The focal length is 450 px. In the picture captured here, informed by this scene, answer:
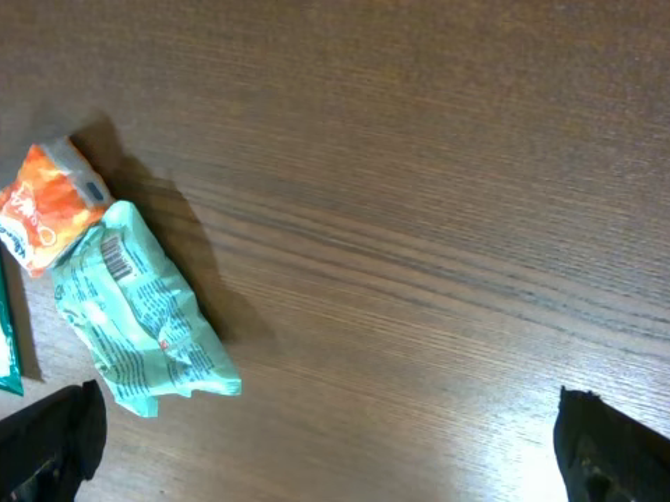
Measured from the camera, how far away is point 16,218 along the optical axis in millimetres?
255

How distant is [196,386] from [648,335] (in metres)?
0.247

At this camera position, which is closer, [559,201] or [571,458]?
[571,458]

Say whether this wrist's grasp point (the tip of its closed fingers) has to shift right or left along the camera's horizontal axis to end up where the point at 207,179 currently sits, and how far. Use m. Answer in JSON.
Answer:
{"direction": "left", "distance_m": 0.069}

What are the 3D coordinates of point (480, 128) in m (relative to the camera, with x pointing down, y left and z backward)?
(-0.059, -0.070, -0.219)

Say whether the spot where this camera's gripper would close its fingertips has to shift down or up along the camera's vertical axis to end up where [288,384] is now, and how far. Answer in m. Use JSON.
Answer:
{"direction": "down", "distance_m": 0.050}

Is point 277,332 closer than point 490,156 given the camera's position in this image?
No

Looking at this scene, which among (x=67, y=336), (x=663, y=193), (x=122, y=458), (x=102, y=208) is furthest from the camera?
(x=122, y=458)

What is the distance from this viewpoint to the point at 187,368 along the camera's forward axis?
258 millimetres

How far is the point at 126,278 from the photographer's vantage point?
253 mm

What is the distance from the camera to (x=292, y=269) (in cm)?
26.2

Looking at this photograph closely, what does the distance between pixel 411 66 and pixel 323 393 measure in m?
0.196

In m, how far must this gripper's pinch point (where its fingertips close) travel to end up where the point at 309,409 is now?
0.207

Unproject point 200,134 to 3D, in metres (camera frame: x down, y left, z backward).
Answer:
(-0.064, 0.074, -0.247)

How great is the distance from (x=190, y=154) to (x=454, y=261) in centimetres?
15.7

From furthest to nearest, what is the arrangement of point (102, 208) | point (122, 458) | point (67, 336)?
point (122, 458)
point (67, 336)
point (102, 208)

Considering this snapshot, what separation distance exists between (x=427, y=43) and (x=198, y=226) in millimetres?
158

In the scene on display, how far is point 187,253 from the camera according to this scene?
0.272m

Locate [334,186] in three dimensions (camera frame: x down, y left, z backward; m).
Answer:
(-0.035, 0.001, -0.242)

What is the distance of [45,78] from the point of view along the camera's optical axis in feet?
0.837

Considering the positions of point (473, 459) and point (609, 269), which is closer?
point (609, 269)

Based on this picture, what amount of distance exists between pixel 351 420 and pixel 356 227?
12.6cm

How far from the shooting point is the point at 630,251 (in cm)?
22.3

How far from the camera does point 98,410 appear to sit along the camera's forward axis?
98mm

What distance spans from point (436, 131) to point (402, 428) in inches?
7.00

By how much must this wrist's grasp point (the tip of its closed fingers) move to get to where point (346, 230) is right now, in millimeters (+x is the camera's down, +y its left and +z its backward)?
(-46, -10, -153)

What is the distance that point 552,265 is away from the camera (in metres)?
0.232
